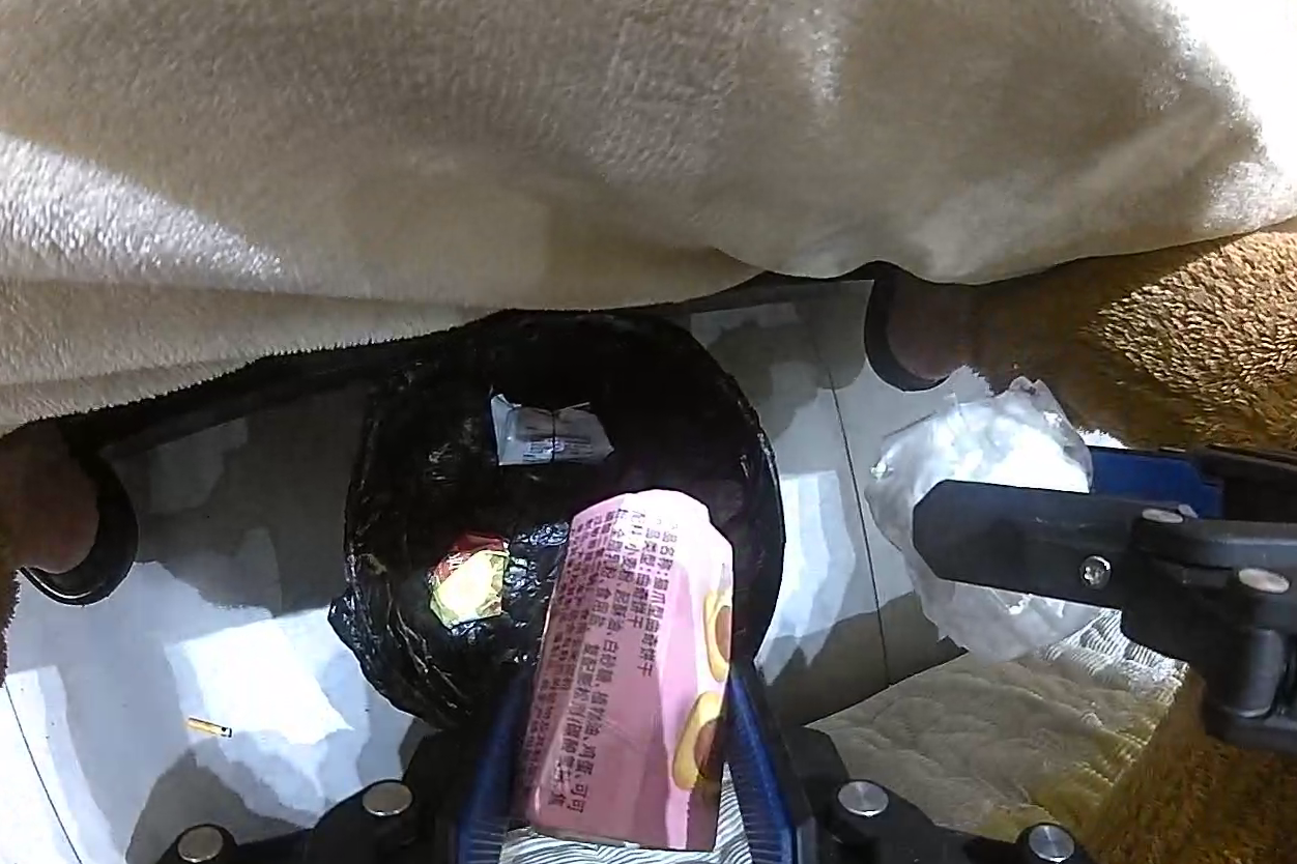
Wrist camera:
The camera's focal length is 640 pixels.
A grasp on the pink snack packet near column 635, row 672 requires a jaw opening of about 3.2 cm.
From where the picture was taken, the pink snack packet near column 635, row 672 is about 10.0 cm away.
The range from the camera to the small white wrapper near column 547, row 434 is 43.4 cm.
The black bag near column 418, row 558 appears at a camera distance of 40.8 cm.
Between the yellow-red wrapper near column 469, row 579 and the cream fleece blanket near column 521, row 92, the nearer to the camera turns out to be the cream fleece blanket.
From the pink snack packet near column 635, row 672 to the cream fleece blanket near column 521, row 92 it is 8.7 cm.
